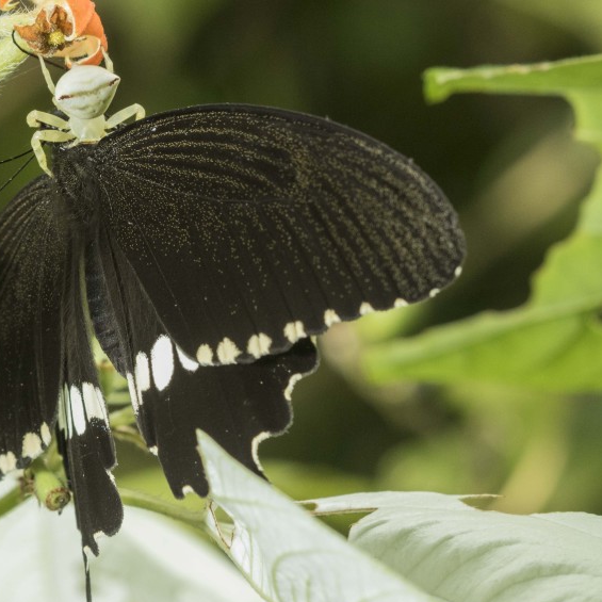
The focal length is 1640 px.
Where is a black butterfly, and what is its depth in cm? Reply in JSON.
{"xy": [169, 293], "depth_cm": 19.4}
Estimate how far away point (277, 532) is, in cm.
14.6
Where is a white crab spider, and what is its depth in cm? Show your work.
Position in the image: (79, 109)
Endpoints: (32, 146), (118, 77)
Span in pixels = sqrt((118 - 32)**2 + (146 - 77)**2) = 110 px
True span ~ 1.2 cm
Distance from the camera = focal length * true span / span in pixels = 1640 * 1.2 / 110 = 17.9 cm
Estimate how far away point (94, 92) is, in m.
0.177
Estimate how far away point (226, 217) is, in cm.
18.9
